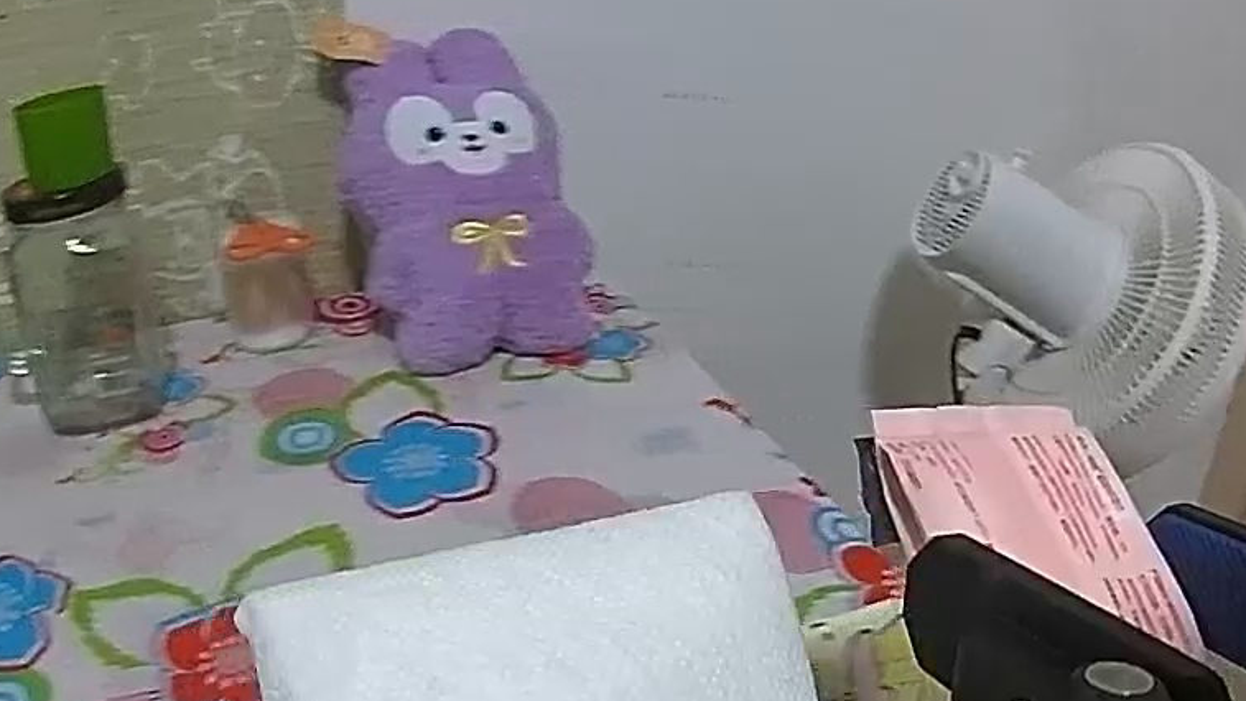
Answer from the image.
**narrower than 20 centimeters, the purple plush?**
yep

